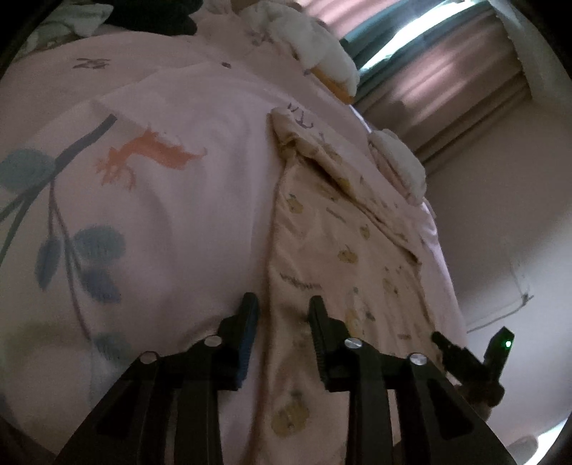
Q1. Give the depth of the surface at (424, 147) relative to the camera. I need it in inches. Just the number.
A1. 53.5

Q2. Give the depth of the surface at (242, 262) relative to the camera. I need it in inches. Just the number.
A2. 5.0

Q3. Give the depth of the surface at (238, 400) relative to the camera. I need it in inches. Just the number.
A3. 3.2

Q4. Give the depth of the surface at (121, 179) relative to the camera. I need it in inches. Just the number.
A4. 3.6

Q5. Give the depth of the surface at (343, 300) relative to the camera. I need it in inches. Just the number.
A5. 6.4

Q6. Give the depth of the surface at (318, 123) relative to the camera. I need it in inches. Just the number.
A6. 18.9

